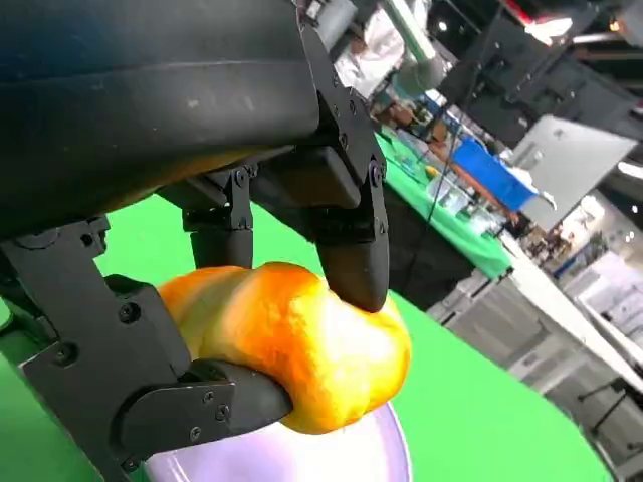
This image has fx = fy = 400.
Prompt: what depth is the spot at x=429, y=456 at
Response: Around 13 inches.

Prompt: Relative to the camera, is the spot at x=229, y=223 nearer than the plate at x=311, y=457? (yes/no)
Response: Yes.

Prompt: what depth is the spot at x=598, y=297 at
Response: Around 212 inches.

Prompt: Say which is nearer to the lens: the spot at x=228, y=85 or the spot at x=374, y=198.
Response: The spot at x=228, y=85.

